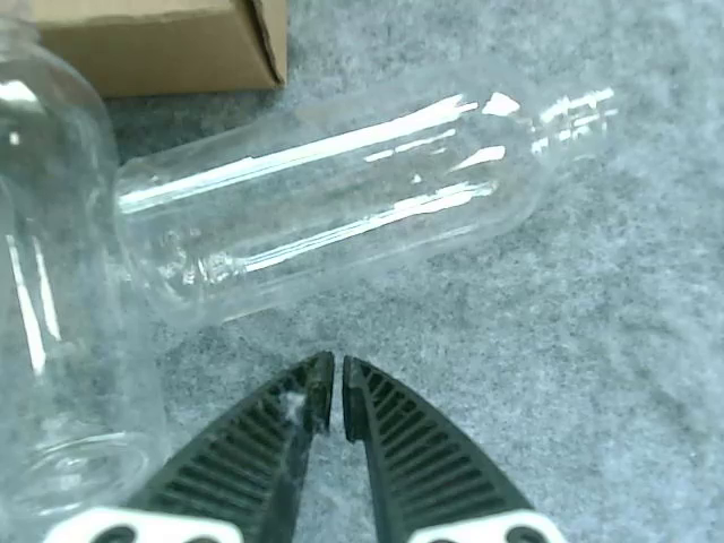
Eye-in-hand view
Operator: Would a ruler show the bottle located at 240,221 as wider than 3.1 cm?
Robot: Yes.
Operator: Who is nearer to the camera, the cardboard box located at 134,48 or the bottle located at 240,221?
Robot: The cardboard box.
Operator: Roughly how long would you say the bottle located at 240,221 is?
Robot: 14.1 cm.
